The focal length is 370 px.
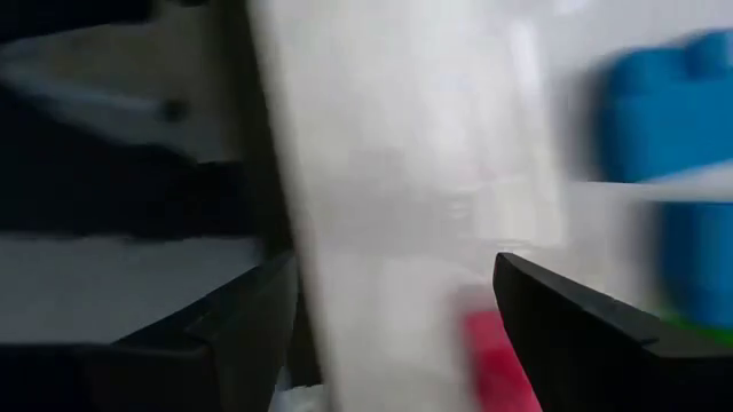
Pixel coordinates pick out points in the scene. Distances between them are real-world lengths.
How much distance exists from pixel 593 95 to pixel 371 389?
0.20 m

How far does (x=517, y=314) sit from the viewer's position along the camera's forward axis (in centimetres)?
9.8

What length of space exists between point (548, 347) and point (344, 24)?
0.561 feet

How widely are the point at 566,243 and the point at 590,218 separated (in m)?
0.02

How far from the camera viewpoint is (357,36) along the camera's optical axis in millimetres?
189

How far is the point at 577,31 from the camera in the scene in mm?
185

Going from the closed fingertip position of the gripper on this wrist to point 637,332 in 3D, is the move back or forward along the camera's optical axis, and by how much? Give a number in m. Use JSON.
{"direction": "back", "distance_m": 0.049}

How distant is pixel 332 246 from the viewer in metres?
0.20

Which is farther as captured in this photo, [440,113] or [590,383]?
[440,113]

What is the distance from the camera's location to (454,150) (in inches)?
7.59

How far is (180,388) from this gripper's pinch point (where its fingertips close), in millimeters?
70

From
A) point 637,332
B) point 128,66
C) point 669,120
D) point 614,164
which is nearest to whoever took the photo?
point 637,332

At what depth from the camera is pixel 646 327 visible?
0.06 meters

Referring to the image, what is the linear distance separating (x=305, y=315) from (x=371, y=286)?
40 mm

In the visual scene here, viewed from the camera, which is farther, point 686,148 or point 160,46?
point 160,46

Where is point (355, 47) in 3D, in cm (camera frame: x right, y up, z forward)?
(-0.4, 8.2, 18.9)

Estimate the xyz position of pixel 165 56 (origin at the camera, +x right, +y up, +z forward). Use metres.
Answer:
(-0.109, 0.083, 0.202)

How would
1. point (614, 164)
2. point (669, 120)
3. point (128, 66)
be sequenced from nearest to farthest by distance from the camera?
1. point (669, 120)
2. point (614, 164)
3. point (128, 66)

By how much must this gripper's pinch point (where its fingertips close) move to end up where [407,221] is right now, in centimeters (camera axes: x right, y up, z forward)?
(1.2, 1.1, 8.8)

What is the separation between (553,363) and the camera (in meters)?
0.08

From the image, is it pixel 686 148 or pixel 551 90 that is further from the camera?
pixel 551 90

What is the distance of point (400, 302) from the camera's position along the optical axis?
0.662 ft

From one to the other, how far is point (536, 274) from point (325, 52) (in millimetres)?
152

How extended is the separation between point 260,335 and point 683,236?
20.5 centimetres

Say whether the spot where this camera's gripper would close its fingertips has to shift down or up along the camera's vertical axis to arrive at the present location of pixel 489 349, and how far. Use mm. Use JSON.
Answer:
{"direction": "down", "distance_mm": 60}

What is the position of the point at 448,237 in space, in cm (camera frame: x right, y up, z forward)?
(4.5, -1.6, 19.7)

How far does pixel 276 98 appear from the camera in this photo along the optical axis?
19.1 cm
